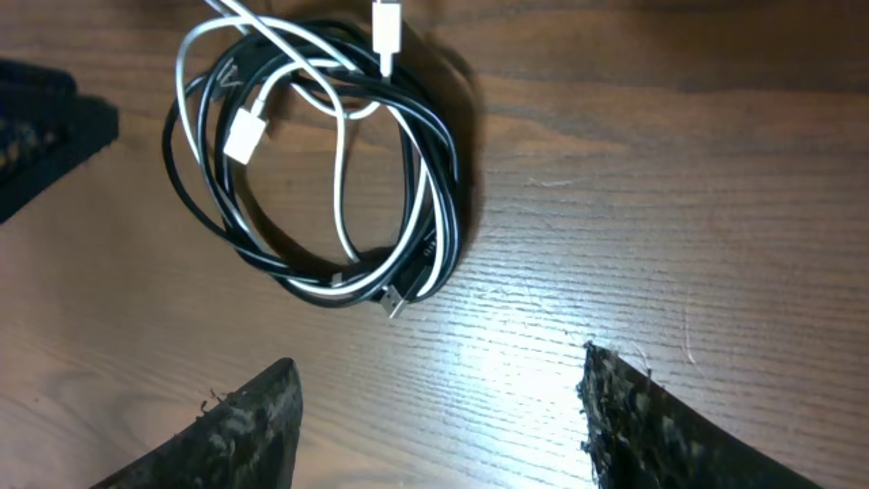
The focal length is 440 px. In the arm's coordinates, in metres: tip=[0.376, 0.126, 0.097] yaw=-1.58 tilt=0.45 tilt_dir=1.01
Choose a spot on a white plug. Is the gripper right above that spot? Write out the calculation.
White plug: at (249, 127)
Where the gripper would land: (526, 278)
Gap right in the image ≈ -0.134 m
Gap up in the image ≈ 0.066 m
Image right, in the arm's axes = (cos(yaw), sin(yaw)) = (cos(-1.58), sin(-1.58)) = (-0.009, -1.000)
Image up, in the arm's axes = (-sin(yaw), cos(yaw)) = (1.000, -0.009)
Move = gap right × image right + gap up × image up = -0.134 × (-0.009, -1.000) + 0.066 × (1.000, -0.009) = (0.067, 0.133) m
Goal = tip + move = (0.376, 0.126) + (0.067, 0.133) = (0.443, 0.259) m
Length of the move = √(0.067² + 0.133²) = 0.149 m
Lined up (within 0.02 m)? 0.149 ≥ 0.02, so no
